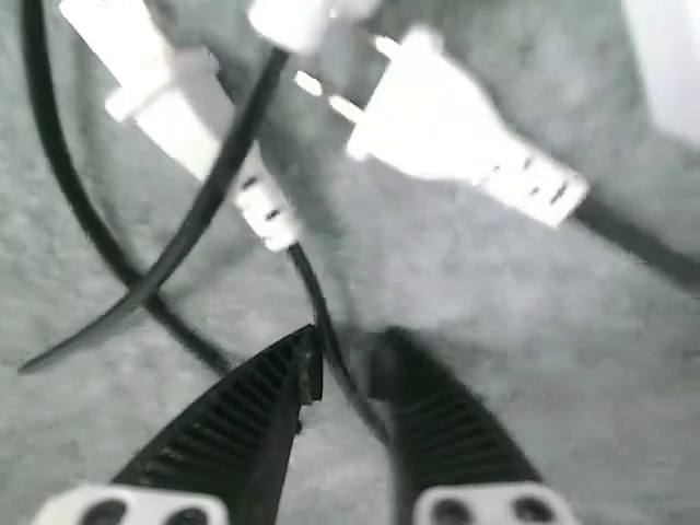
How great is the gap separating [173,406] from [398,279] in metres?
0.084

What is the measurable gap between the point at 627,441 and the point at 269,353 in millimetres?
89

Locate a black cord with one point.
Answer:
[310,290]

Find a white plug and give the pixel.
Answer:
(448, 126)

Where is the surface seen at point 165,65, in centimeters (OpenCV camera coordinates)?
(-2.9, -3.1, 8.0)

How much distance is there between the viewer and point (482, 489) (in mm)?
74

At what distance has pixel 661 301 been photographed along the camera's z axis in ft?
0.320

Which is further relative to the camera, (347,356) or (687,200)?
(347,356)

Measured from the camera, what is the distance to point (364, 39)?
0.269ft

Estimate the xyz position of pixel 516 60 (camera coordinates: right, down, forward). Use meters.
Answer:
(0.028, -0.031, 0.080)

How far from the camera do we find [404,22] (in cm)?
8.0

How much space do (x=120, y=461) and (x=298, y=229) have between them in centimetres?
11.7

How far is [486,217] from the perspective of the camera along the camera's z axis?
9.4cm

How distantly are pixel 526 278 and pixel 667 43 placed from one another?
0.046 m

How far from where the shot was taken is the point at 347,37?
0.270ft

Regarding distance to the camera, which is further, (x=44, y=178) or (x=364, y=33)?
(x=44, y=178)

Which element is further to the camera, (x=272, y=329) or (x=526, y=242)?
(x=272, y=329)

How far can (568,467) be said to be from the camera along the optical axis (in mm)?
128

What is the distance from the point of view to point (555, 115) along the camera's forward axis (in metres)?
0.083
